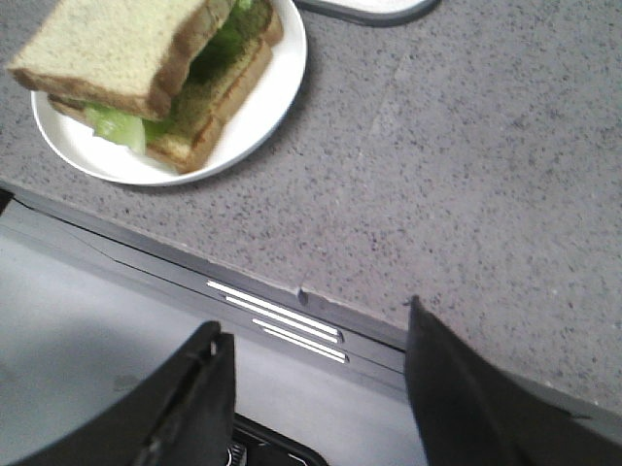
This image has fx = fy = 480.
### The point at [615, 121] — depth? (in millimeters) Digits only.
289

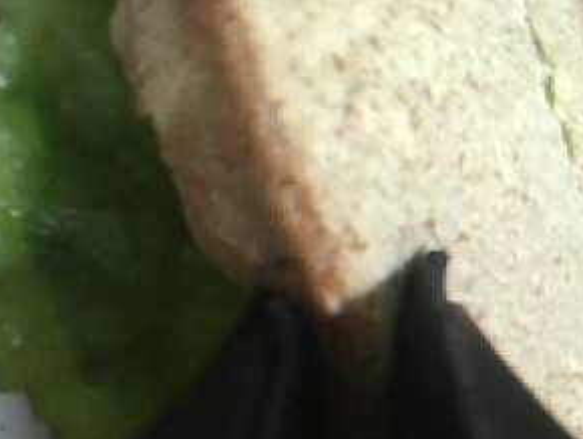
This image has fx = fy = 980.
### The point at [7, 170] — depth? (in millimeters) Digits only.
135

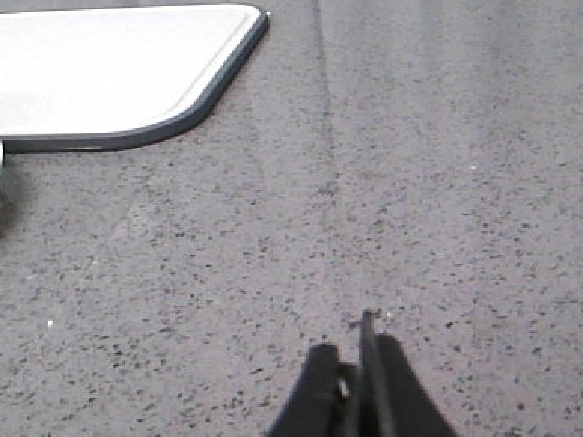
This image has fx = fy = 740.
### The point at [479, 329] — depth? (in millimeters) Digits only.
233

